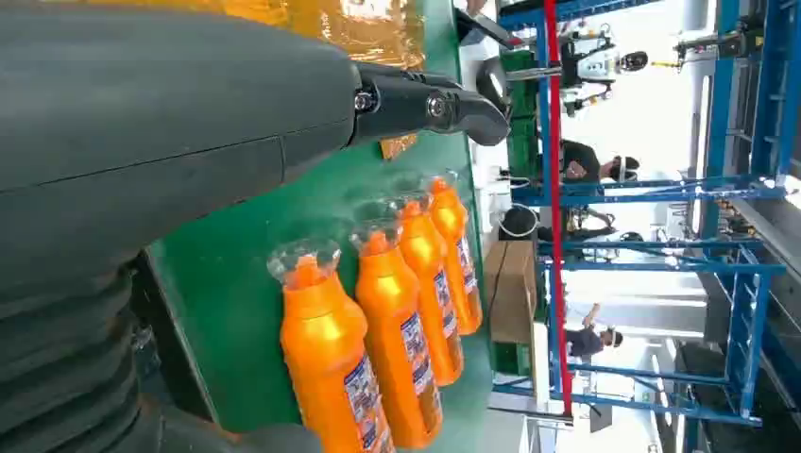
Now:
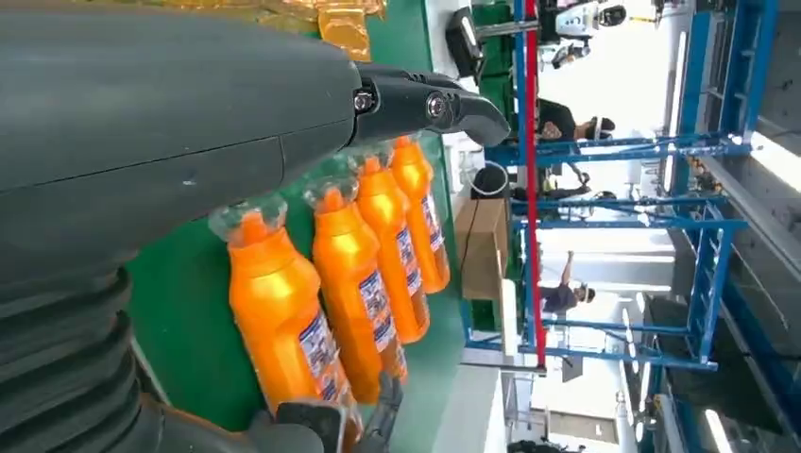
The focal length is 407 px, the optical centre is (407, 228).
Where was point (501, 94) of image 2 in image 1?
[525, 136]
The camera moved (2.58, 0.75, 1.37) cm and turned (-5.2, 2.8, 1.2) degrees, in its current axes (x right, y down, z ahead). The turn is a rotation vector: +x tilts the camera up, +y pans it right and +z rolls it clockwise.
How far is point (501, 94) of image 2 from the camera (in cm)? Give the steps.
Same point in image 1: (525, 136)
Lens distortion: small
Without the rotation = (525, 136) rotated by (5.2, -2.8, -1.2) degrees = (504, 95)
Shift in x = 504 − 501 = 3 px, too small to triangulate
Depth ≈ 251.4 cm
